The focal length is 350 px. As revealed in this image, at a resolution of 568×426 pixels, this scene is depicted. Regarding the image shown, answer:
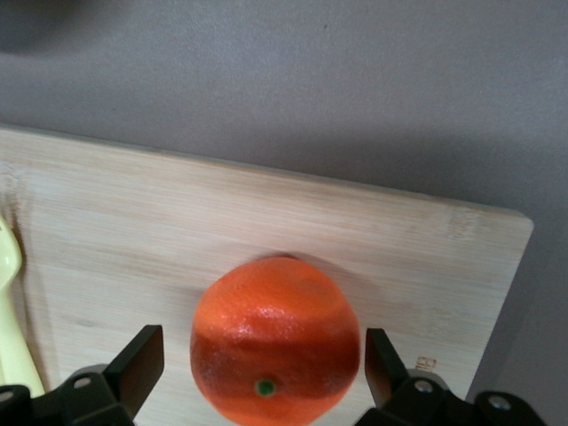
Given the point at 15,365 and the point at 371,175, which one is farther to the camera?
the point at 15,365

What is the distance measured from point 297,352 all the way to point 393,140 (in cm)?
10.7

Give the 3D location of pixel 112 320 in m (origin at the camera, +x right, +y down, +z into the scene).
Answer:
(-0.102, 0.061, 0.200)

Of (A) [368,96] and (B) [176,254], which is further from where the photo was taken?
(B) [176,254]

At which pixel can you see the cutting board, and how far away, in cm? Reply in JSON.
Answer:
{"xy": [266, 223], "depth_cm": 17.2}

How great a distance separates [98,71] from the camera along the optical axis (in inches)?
6.78

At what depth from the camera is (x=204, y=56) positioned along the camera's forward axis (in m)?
0.165

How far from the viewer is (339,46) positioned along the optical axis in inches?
6.19

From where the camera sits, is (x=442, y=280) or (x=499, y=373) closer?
(x=442, y=280)

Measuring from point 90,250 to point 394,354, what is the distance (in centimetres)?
16.3

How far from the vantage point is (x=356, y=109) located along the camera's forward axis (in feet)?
0.539

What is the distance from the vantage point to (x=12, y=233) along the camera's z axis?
187 millimetres

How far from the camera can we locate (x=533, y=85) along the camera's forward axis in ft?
0.504

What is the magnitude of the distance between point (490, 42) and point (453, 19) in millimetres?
19

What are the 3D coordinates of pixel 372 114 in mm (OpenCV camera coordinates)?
(41, -49, 164)

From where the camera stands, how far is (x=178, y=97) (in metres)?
0.172

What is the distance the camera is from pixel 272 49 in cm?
16.1

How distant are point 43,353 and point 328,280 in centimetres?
19.1

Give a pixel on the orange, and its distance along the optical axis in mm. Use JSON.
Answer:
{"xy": [276, 340], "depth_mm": 129}
